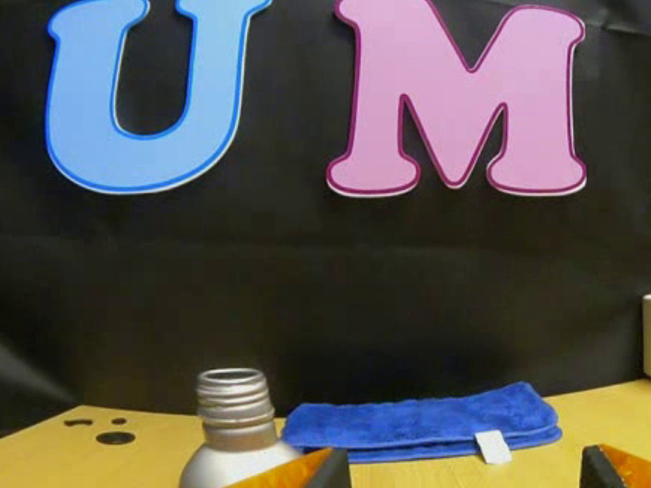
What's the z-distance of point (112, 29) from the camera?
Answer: 0.521 m.
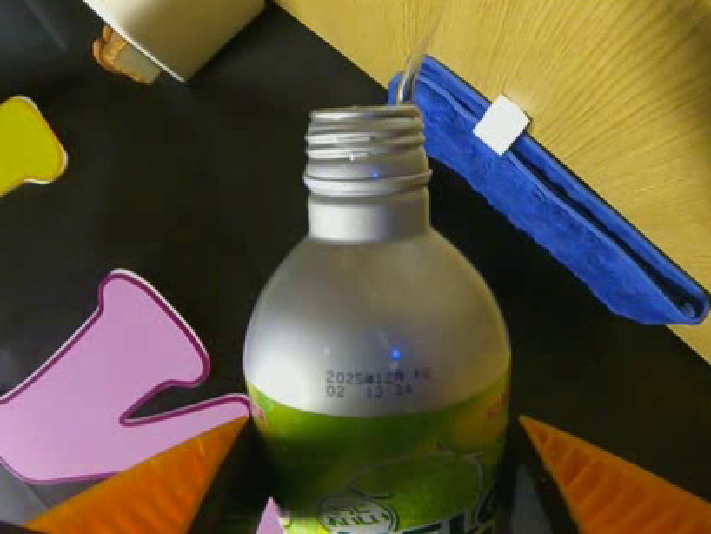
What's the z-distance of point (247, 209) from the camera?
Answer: 0.472 m.
